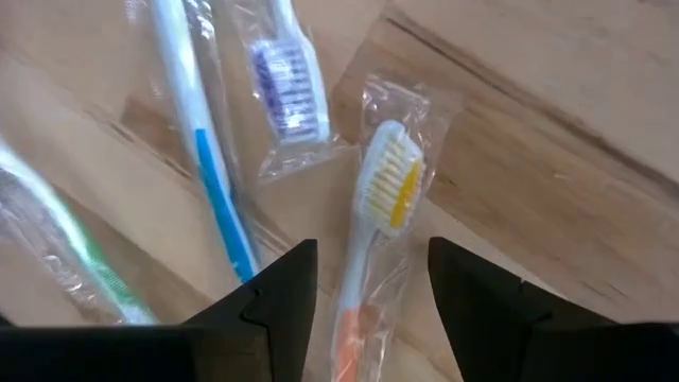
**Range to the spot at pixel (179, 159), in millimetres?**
123 mm

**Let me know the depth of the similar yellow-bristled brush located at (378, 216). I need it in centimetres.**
10.3 cm

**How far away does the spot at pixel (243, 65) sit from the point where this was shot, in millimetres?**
106 mm

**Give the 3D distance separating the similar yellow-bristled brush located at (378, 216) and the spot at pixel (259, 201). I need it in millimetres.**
42 mm

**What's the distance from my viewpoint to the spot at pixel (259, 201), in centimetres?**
11.8 cm

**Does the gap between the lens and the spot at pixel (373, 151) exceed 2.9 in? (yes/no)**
yes

